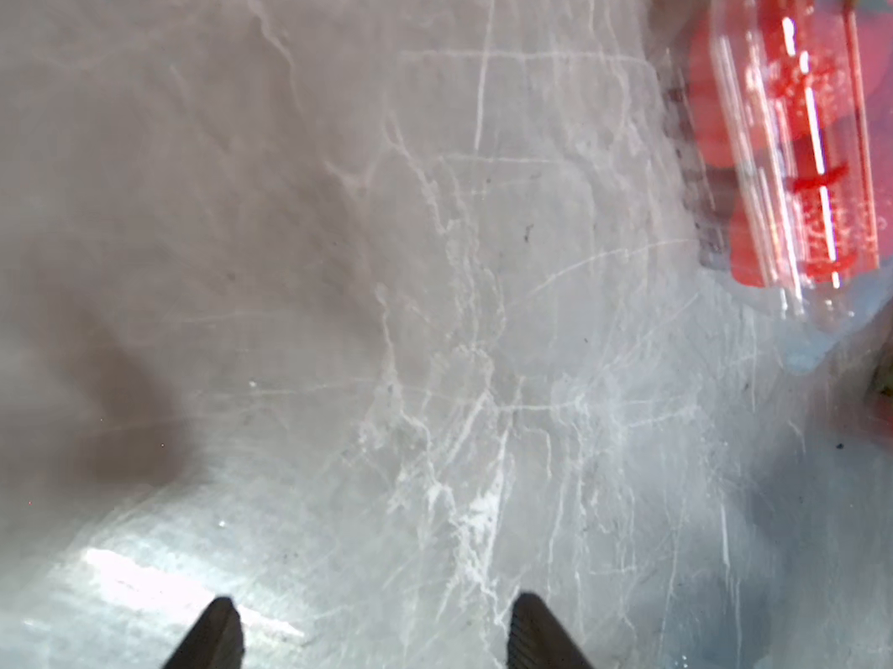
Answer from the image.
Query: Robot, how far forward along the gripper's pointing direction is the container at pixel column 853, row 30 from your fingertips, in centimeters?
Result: ~6.6 cm
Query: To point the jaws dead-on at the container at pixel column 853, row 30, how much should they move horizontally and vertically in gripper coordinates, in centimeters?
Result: 9.7 cm to the right, then 8.3 cm up
